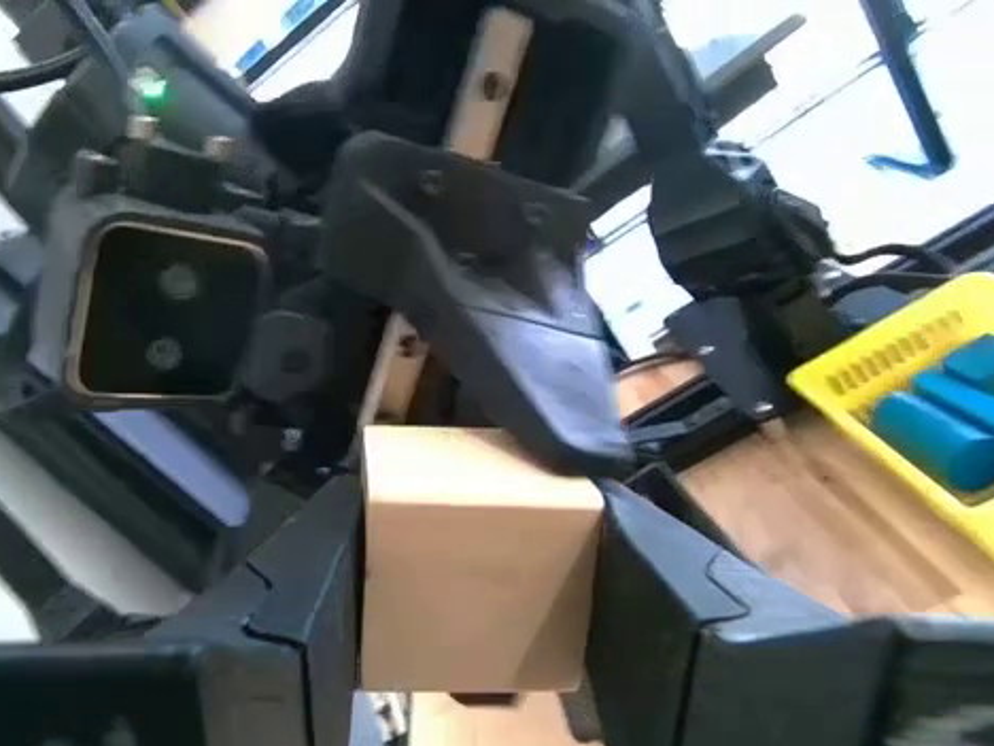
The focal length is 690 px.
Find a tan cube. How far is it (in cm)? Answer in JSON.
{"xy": [478, 523], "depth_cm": 8.7}
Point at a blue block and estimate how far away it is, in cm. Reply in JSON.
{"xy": [992, 362], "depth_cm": 36.1}
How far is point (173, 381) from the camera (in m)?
0.167
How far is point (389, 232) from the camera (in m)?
0.137
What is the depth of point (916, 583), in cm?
33.0
